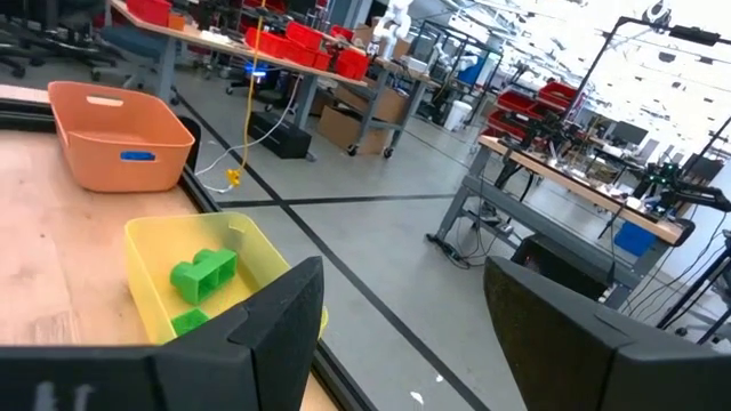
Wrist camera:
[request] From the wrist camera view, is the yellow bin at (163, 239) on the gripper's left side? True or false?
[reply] True.
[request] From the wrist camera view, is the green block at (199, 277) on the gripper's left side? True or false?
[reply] True.
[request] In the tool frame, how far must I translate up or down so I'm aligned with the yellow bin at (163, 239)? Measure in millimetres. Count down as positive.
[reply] 103
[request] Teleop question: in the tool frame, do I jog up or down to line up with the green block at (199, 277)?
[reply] down
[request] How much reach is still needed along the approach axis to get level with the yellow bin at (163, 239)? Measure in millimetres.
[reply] 239
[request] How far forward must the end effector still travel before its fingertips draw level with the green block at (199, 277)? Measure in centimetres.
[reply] 21.2
